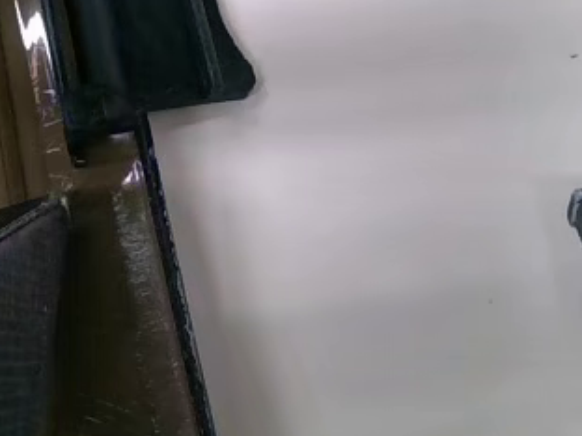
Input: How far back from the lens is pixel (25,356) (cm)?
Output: Estimated at 7.8 cm.
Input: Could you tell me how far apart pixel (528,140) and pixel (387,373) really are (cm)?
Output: That's roughly 4.4 cm.
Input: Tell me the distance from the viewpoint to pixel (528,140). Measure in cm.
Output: Looks like 12.0 cm.
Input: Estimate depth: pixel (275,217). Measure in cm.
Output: Around 10.9 cm.
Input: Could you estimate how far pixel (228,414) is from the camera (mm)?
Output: Around 99 mm.
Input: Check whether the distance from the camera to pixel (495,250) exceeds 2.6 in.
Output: Yes
